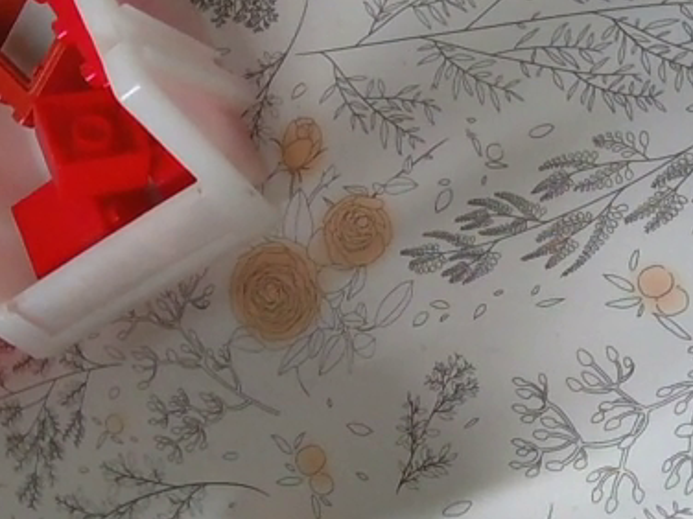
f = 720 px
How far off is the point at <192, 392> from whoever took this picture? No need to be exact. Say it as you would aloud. twenty-nine centimetres
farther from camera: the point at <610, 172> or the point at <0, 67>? the point at <0, 67>
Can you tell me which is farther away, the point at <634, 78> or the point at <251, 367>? the point at <251, 367>
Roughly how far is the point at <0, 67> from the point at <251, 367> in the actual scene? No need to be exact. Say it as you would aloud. fifteen centimetres
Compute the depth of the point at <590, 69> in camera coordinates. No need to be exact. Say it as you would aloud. twenty-three centimetres
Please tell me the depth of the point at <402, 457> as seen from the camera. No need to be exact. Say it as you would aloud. twenty-six centimetres
